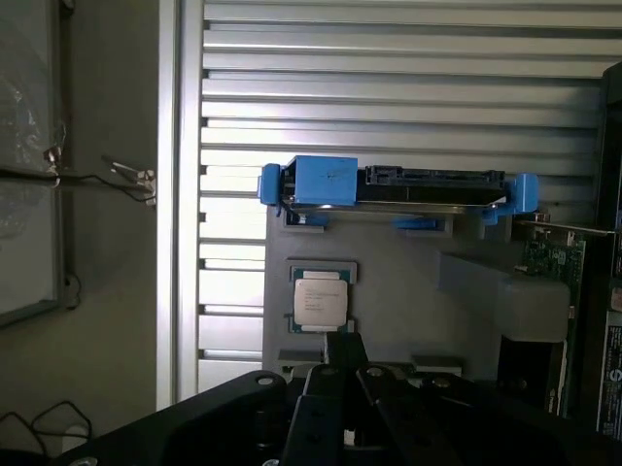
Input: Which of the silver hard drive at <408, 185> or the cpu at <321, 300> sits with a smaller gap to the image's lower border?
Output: the cpu
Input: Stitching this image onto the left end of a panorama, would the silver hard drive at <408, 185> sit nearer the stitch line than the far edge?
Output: yes
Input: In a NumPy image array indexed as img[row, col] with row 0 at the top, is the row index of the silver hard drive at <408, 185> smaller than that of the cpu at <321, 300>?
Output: yes
